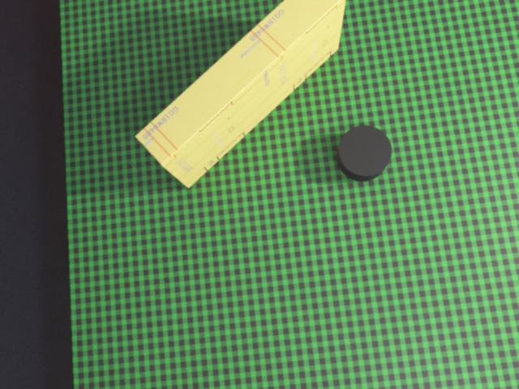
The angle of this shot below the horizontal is 78°.
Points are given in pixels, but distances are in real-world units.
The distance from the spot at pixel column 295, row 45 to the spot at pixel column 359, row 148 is 0.121 meters.
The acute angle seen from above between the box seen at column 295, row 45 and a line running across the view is 43°.
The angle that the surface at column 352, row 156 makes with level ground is 0°.
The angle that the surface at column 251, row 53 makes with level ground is 0°.
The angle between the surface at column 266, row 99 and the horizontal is 90°.
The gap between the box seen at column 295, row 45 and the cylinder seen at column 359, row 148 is 0.078 meters.
